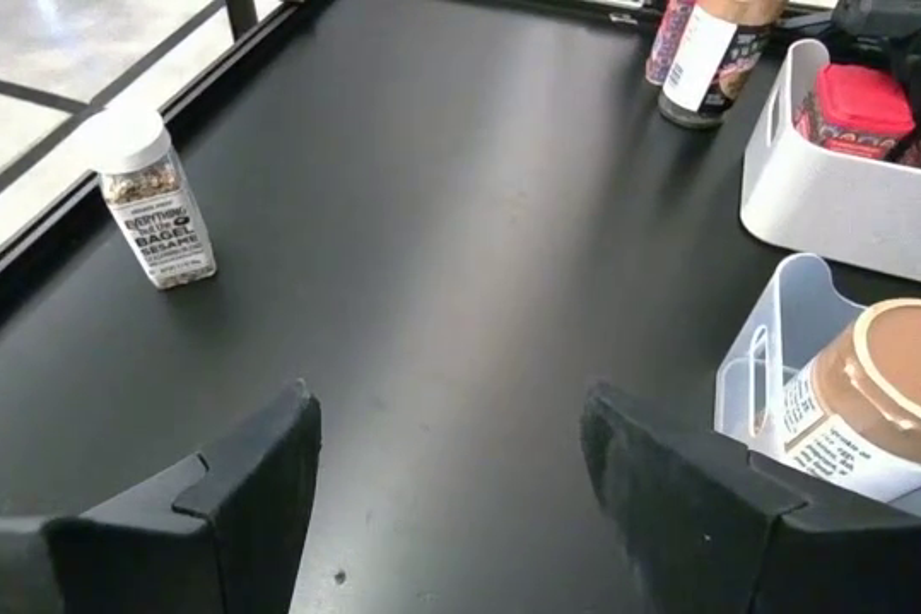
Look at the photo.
the white-capped jar @ (125, 135) lateral side = left
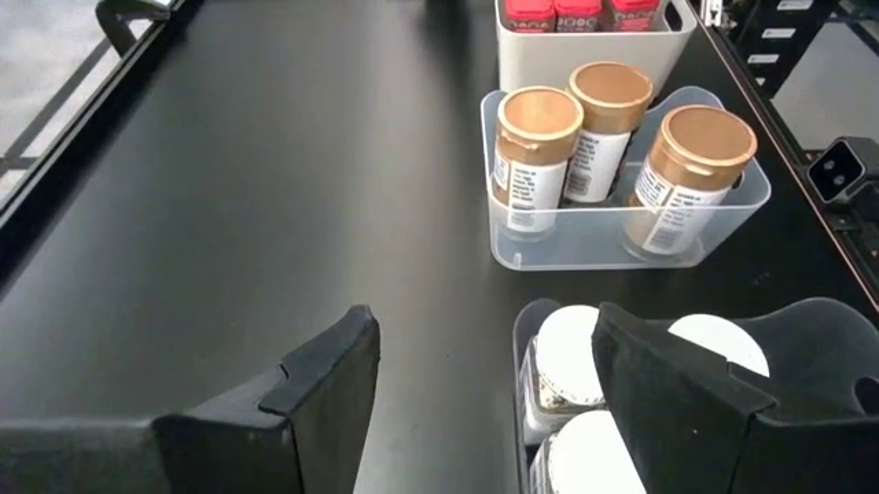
the round white cap @ (712, 331) lateral side = right
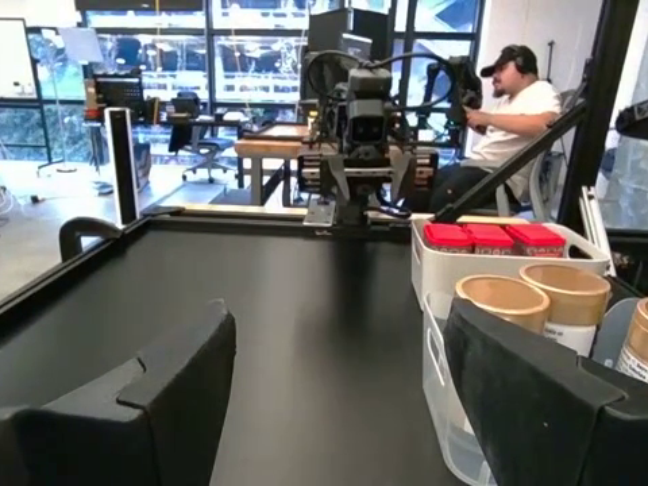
the tan-lidded jar @ (569, 315) lateral side = right
